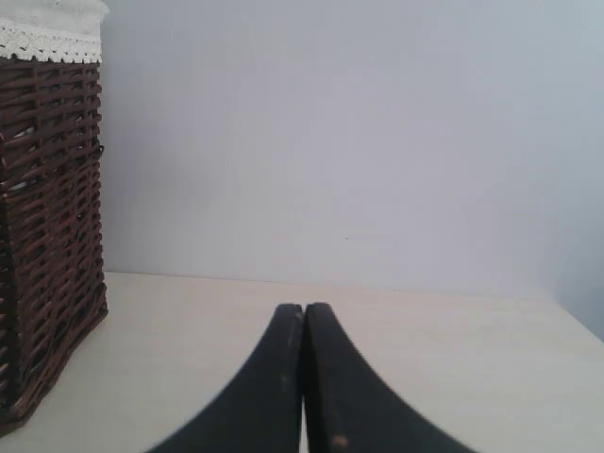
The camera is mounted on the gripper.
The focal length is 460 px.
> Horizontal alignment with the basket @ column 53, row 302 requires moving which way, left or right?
For the basket @ column 53, row 302, it's left.
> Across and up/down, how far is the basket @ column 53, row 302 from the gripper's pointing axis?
The gripper should go 22.7 cm left and 16.0 cm down.
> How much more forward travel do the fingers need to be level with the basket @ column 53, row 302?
27.8 cm.
